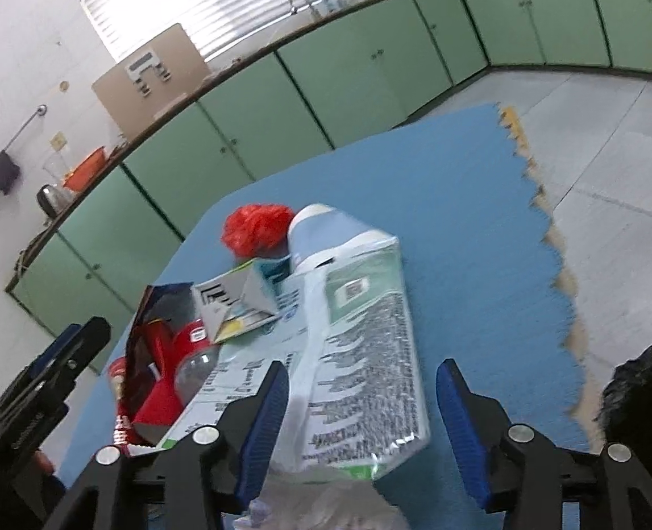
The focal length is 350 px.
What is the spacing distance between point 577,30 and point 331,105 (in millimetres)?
1499

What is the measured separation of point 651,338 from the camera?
1.538 feet

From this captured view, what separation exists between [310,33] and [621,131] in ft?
4.884

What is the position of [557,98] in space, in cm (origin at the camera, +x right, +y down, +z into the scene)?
(113.7, -86.1, 132.6)

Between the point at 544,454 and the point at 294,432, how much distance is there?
0.285 ft

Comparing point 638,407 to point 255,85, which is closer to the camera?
point 638,407

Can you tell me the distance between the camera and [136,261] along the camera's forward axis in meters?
1.518

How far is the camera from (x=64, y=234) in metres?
1.302

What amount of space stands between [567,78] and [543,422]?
215.6cm

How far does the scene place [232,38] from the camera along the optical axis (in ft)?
5.861

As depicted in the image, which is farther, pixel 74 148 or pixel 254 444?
pixel 74 148

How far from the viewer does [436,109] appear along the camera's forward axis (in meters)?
1.888

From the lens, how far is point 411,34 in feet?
5.539

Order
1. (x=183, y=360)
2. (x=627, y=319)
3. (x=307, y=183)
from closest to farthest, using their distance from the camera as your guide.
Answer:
(x=183, y=360) → (x=307, y=183) → (x=627, y=319)

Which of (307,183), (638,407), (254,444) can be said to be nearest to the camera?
(254,444)

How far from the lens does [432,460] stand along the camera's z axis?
14.2cm

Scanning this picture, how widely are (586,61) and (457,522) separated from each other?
2267 millimetres

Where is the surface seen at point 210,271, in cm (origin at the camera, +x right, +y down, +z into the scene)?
(-15.3, 0.8, 44.6)

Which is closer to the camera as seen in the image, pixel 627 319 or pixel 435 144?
pixel 435 144

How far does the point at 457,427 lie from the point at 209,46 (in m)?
2.291

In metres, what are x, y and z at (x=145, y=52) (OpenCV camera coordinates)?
(-0.949, -1.077, 1.361)

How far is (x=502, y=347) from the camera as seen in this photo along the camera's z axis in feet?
0.530

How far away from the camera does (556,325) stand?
0.488ft
